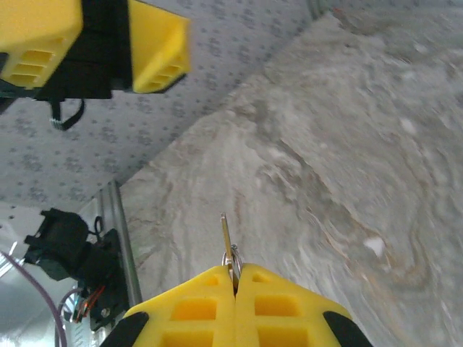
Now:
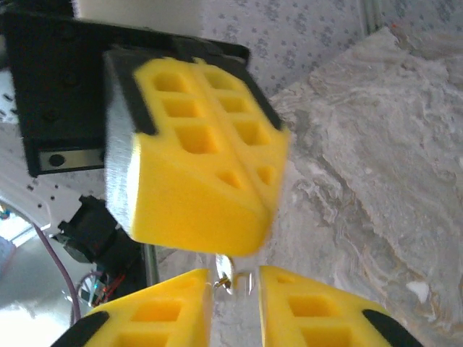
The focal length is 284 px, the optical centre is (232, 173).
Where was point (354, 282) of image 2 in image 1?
[318, 250]
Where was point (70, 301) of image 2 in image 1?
[54, 322]
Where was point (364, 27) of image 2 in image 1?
[310, 15]
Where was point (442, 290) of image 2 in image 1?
[394, 242]
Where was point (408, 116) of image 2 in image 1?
[354, 89]
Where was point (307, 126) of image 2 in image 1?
[265, 114]
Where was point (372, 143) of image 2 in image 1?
[324, 120]
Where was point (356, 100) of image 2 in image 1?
[307, 83]
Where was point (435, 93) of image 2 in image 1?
[376, 65]
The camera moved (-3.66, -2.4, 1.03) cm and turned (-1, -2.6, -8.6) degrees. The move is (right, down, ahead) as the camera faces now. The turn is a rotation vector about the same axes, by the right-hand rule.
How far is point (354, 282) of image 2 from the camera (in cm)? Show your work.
In image 1: (318, 250)
Lens distortion: small
With the camera's turn undone = (318, 250) rotated by (1, 2.6, 8.6) degrees = (319, 259)
Disparity in x = 319 - 354 = -35 px
Pixels from centre = 319 - 232 = 87 px
Depth = (focal length × move right - pixels from centre × move ahead) / disparity = (284 × (-3.66) - 87 × 1.03) / (-35) = (-1039.44 - 89.61) / (-35) = -1129.05 / (-35) = 32.3 cm
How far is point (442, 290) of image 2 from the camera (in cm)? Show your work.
In image 1: (394, 242)
Lens distortion: small
With the camera's turn undone = (394, 242) rotated by (1, 2.6, 8.6) degrees = (398, 263)
Disparity in x = 398 - 442 = -44 px
Pixels from centre = 398 - 232 = 166 px
Depth = (focal length × move right - pixels from centre × move ahead) / disparity = (284 × (-3.66) - 166 × 1.03) / (-44) = (-1039.44 - 170.98) / (-44) = -1210.42 / (-44) = 27.5 cm
